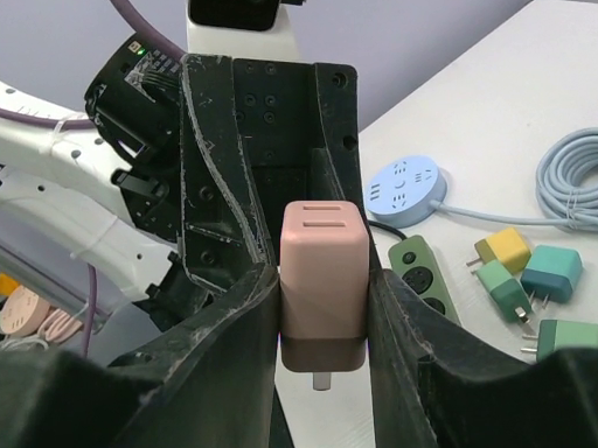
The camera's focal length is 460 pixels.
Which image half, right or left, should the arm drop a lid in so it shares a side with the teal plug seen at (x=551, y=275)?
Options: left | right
right
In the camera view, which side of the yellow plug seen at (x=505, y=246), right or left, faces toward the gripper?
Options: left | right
left
